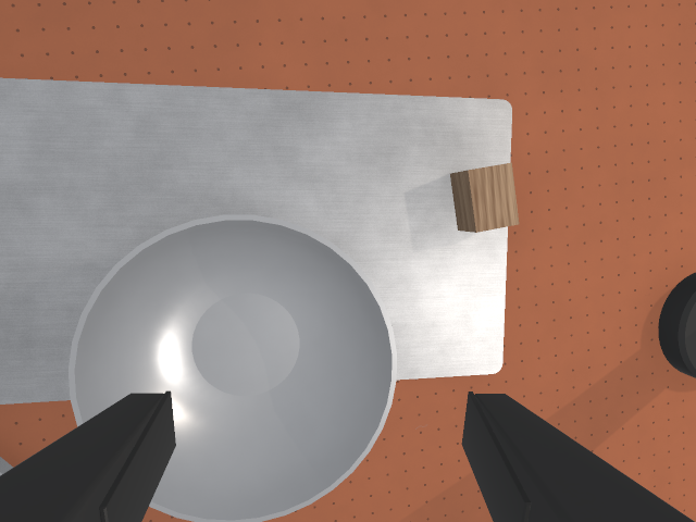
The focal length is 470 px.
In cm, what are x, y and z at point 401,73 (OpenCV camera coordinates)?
(3.7, -12.8, 32.1)

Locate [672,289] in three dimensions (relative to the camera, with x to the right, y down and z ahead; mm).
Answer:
(259, 23, 375)

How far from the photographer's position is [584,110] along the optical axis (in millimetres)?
346

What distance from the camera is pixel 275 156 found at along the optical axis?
1.020 ft

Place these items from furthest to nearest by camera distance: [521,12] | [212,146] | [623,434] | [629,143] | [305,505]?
[623,434], [629,143], [521,12], [212,146], [305,505]

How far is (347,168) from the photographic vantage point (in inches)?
12.59

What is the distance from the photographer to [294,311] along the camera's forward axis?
32.0 cm

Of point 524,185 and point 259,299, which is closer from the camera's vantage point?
point 259,299

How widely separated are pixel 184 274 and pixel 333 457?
0.482 ft

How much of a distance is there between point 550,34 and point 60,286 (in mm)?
374

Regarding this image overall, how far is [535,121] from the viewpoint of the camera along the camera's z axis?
341 mm

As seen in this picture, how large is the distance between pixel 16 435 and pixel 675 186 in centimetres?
50.4

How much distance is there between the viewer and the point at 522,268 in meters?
0.352

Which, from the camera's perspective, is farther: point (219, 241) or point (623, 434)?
point (623, 434)

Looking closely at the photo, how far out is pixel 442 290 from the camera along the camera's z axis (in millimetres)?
341

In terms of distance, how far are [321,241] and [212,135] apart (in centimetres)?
11.0

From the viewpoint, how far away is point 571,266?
358mm
